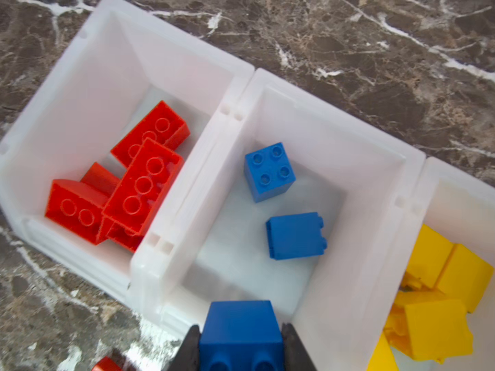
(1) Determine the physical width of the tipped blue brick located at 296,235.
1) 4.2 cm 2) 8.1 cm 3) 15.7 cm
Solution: 1
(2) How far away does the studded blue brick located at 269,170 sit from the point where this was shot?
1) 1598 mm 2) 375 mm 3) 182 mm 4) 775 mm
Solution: 3
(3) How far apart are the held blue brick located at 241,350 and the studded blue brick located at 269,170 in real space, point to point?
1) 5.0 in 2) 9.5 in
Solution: 1
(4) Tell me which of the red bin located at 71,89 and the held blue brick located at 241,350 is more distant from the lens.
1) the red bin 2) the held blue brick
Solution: 1
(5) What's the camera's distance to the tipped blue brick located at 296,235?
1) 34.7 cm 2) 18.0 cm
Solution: 2
